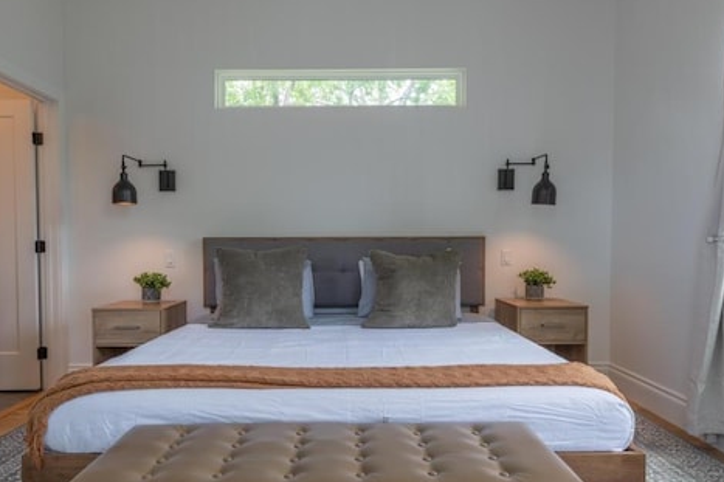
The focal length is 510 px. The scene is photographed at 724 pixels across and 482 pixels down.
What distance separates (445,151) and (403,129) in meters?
0.36

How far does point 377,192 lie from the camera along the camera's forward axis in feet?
12.7

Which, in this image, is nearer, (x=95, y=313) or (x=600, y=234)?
(x=95, y=313)

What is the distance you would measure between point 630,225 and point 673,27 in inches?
50.5

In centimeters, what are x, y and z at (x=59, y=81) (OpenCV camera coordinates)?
(-226, -119, 377)

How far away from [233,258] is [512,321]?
6.27 ft

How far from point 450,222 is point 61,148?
296 centimetres

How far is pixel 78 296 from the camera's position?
3820 millimetres

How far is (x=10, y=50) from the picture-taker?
3237mm

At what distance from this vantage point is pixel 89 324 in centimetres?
382

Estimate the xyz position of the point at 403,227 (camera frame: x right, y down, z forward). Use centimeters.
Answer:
(31, -10, 387)

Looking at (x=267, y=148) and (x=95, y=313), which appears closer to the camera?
(x=95, y=313)

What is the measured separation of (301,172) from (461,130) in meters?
1.24

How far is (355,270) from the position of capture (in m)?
3.66

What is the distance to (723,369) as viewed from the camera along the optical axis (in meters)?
2.57

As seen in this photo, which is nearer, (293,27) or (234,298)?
(234,298)

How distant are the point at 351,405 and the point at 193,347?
3.42 feet

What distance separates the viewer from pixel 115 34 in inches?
151

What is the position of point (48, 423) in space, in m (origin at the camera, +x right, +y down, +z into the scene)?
(-1.05, 0.61, 1.65)

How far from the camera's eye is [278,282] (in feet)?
10.1

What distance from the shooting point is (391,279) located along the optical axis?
3120 millimetres
